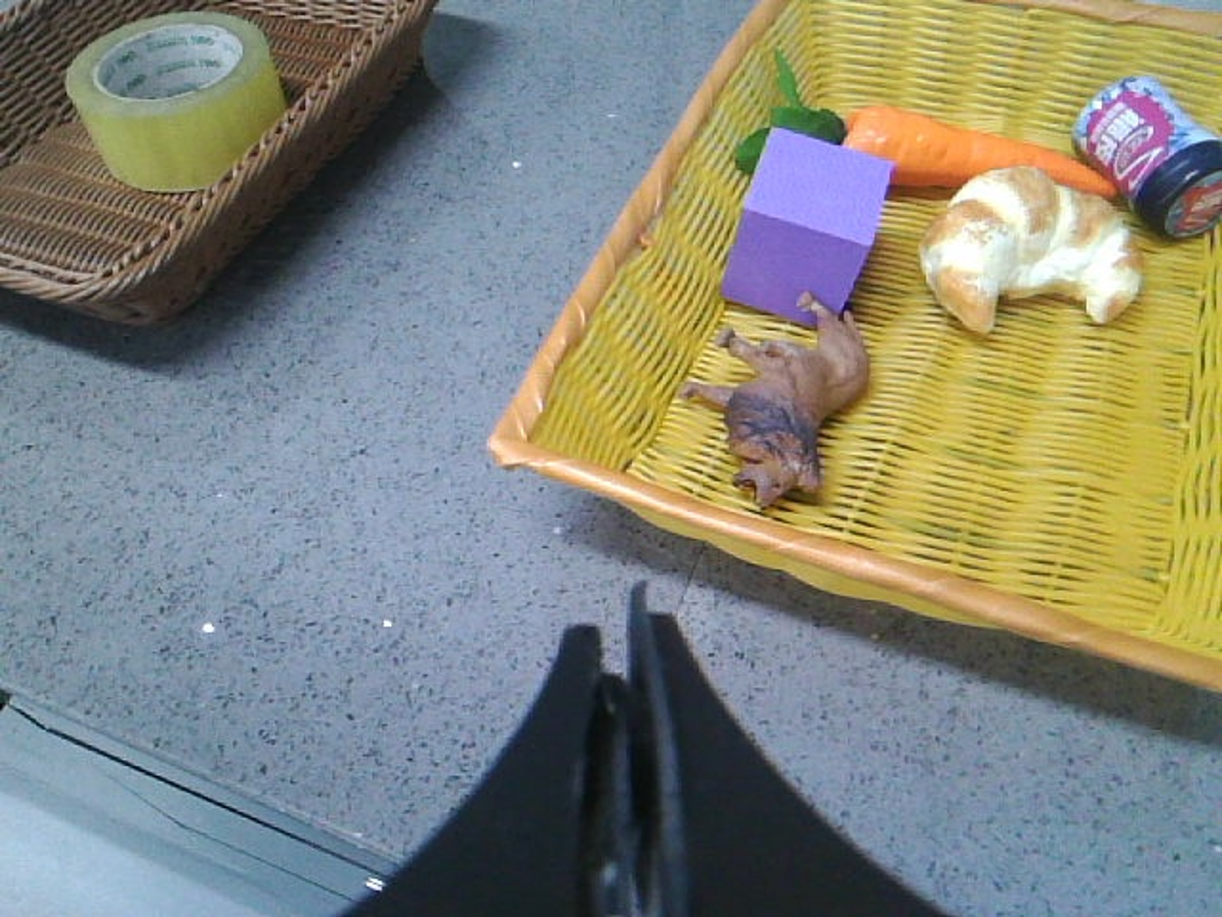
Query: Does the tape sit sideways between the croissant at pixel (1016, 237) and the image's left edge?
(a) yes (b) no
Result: a
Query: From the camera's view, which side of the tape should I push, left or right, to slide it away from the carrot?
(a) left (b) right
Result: b
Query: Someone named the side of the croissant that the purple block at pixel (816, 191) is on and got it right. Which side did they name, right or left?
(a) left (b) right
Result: a
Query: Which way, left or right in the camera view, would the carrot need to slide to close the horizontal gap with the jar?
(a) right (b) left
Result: a
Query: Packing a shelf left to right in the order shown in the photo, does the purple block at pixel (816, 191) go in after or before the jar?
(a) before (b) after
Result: a
